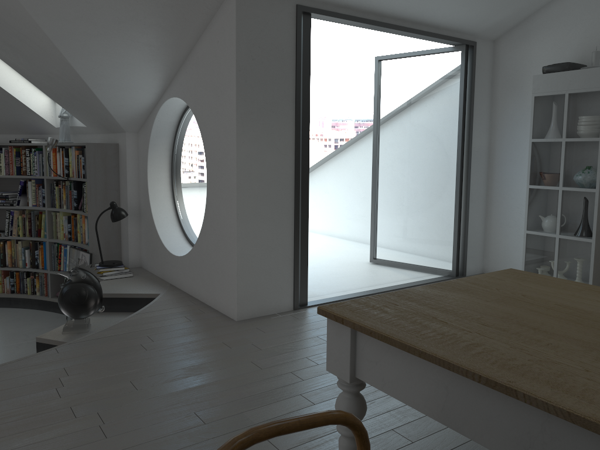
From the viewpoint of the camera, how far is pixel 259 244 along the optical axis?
3.99 metres

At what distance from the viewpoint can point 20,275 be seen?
6.49 m

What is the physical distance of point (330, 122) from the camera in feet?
64.6

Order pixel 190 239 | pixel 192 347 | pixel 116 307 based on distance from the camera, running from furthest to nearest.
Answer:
1. pixel 190 239
2. pixel 116 307
3. pixel 192 347

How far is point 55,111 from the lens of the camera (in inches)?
249

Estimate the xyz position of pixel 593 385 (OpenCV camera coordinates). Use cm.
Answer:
(60, 36, 107)

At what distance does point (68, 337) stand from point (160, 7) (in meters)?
2.60

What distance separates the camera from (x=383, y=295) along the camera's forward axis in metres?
1.74

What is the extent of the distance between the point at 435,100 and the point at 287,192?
23335mm

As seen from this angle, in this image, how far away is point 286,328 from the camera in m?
3.79

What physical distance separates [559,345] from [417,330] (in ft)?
1.13

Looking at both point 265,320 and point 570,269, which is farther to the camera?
point 570,269

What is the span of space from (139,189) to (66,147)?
1.30m

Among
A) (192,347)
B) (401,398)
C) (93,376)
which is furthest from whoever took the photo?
(192,347)

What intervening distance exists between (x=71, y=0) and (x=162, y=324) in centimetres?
233

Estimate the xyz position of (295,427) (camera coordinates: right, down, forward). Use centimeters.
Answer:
(-1, 46, 109)

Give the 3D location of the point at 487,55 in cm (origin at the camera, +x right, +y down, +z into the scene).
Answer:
(193, -158, 535)

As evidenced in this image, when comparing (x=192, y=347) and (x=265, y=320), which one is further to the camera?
(x=265, y=320)

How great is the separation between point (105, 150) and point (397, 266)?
348cm

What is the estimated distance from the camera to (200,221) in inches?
797

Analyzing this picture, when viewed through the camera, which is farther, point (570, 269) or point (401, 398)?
point (570, 269)

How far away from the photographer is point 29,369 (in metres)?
3.03

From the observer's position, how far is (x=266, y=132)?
3.93m
